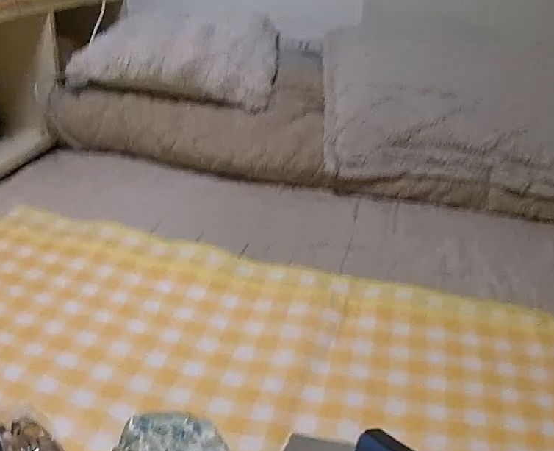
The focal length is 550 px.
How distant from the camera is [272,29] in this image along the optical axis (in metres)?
1.152

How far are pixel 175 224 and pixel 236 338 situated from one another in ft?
0.871

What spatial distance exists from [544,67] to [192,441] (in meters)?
1.012

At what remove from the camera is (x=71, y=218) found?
0.755m

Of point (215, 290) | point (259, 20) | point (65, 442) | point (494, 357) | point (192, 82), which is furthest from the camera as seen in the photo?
point (259, 20)

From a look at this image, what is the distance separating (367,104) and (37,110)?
0.638 m

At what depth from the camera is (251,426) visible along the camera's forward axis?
1.480 feet

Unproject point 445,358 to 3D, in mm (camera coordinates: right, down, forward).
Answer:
(180, 133, 543)

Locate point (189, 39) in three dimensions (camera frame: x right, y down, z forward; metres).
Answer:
(-0.153, -0.354, 0.985)

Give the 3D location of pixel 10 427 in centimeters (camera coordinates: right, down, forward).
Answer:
(-22.4, 16.9, 40.1)

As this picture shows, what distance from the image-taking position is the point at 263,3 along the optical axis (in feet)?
4.010

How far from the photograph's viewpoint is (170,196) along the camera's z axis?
34.10 inches

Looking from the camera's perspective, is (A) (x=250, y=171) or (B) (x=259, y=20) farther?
(B) (x=259, y=20)

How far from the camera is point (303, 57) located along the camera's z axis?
1.110 meters

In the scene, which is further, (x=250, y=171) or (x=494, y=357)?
(x=250, y=171)

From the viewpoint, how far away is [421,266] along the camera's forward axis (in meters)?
0.719

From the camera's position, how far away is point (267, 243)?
0.755 metres

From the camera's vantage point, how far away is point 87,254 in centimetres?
66.8

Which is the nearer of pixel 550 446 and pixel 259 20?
pixel 550 446

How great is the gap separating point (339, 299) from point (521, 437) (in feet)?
0.875

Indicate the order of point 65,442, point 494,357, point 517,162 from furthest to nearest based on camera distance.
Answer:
point 517,162
point 494,357
point 65,442

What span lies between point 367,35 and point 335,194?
400 mm

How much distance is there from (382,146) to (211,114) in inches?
12.19
